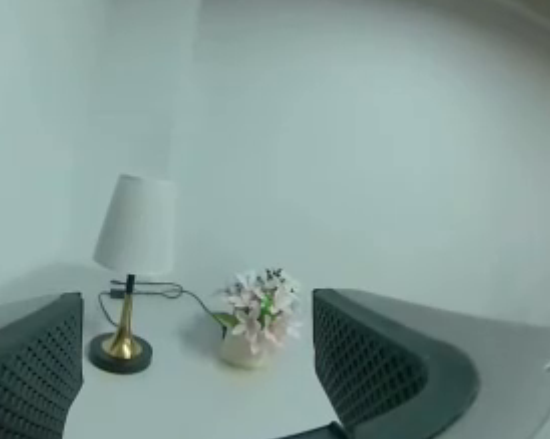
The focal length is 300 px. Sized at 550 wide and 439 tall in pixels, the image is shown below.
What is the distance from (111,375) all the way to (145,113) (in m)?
0.888

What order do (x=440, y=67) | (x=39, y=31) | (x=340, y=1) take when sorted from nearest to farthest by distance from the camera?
1. (x=39, y=31)
2. (x=340, y=1)
3. (x=440, y=67)

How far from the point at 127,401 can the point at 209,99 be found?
3.693 feet

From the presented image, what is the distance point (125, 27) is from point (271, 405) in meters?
1.322

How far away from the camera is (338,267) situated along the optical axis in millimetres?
1400

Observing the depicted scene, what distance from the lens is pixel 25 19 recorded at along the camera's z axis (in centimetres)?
45.4

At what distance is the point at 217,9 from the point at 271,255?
116.4 centimetres

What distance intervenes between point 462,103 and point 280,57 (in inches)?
39.84

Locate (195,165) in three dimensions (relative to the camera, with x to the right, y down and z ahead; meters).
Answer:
(-0.324, -0.219, 1.220)

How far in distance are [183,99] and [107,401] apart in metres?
1.019

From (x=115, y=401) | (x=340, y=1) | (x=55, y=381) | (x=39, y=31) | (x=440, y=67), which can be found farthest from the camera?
(x=440, y=67)

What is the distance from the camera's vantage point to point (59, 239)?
37.27 inches

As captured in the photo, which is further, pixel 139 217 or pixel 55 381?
pixel 139 217

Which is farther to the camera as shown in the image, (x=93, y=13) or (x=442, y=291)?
(x=442, y=291)

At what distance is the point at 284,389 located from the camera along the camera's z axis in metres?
0.619

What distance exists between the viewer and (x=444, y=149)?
4.882 feet

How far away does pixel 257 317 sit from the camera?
0.637 m

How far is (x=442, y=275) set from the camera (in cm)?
154.5

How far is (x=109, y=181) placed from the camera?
100.6 cm

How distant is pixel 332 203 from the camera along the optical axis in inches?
53.93

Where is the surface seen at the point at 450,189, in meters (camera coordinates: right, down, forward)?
(0.878, -0.112, 1.514)

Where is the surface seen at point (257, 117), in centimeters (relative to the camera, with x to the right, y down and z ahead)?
(-6.1, -43.6, 126.5)

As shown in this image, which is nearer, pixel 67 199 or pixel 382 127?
pixel 67 199
